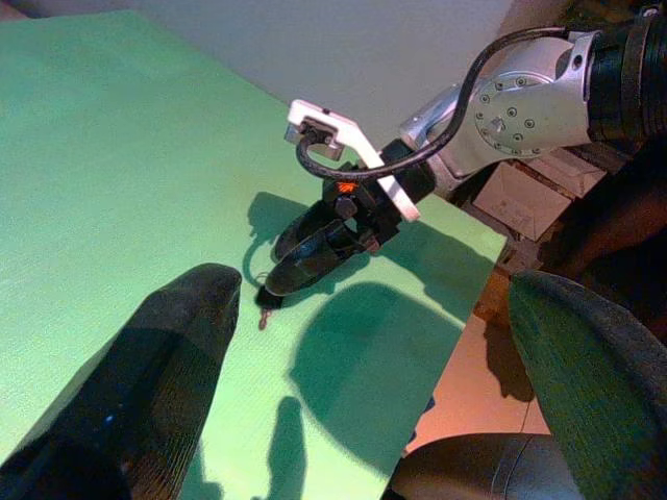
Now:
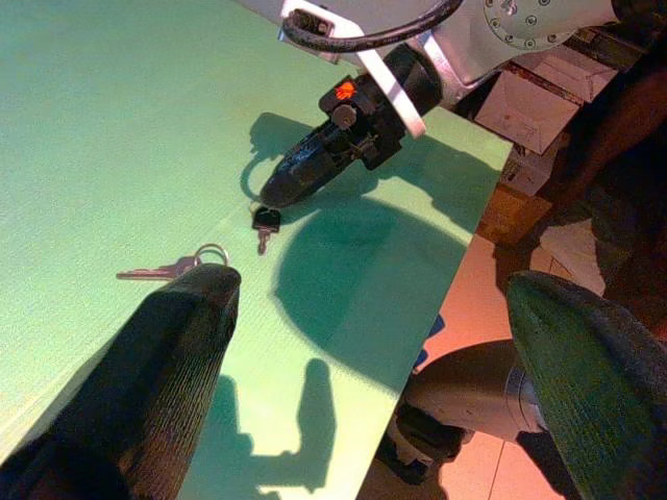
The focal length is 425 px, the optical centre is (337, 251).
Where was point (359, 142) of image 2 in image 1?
[361, 237]
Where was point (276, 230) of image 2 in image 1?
[278, 309]
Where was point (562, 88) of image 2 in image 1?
[555, 182]
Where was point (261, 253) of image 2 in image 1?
[261, 328]
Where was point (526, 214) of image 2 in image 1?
hidden
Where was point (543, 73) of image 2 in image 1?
[537, 167]
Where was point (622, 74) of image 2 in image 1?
[611, 175]
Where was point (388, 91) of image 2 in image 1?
[388, 189]
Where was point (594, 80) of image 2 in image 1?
[585, 178]
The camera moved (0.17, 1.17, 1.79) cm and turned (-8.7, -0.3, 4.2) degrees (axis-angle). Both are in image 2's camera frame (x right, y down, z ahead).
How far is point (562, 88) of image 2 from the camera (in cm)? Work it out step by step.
Same point in image 1: (555, 182)
Lens distortion: small
Without the rotation = (555, 182) rotated by (8.7, 0.3, -4.2) degrees = (558, 96)
Shift in y = 96 − 88 = 8 px, too small to triangulate
Estimated depth ≈ 84.1 cm
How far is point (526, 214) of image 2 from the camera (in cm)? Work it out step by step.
Same point in image 1: hidden, so can't triangulate
Estimated depth ≈ 98.7 cm
